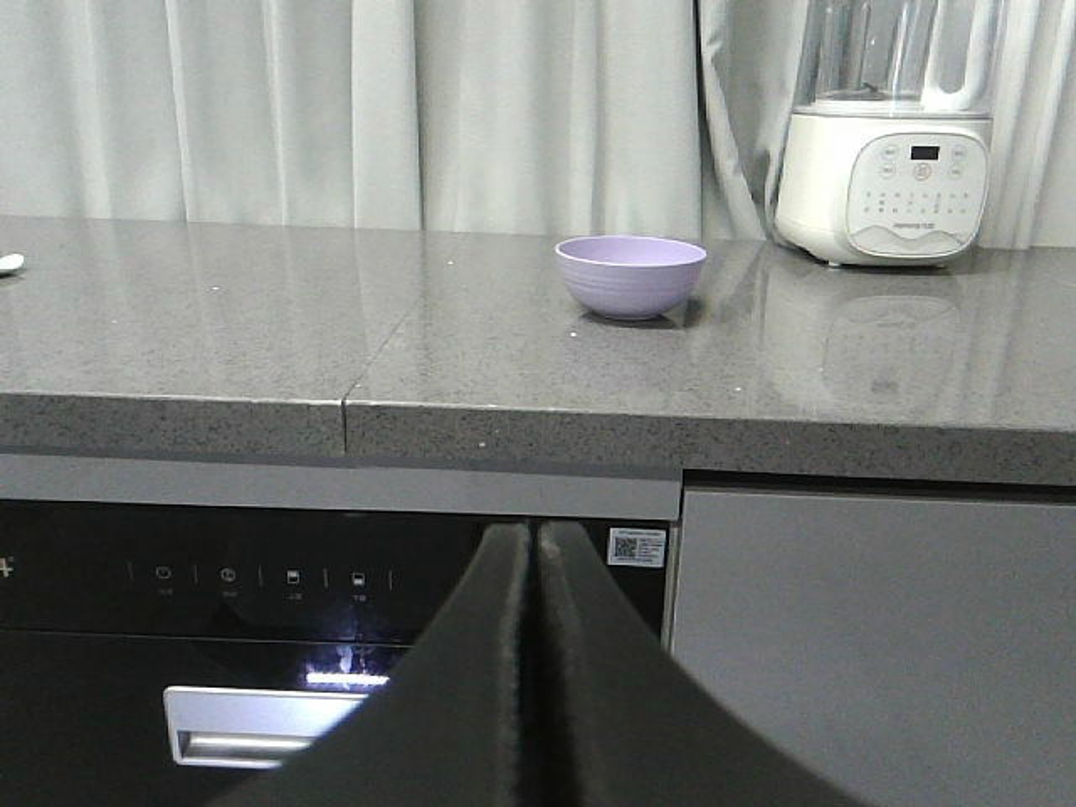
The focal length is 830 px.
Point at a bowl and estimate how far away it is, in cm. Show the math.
Pixel: (622, 276)
Endpoints: (562, 277), (698, 277)
Size in pixels = 698 − 562 = 136 px
True size ≈ 11.7 cm
Distance from the camera = focal length × true size / size in pixels = 830 × 11.7 / 136 = 71.4 cm
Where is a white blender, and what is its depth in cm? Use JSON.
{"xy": [886, 150], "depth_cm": 88.6}
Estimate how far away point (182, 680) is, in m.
0.64
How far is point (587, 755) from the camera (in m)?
0.07
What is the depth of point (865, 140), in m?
0.89
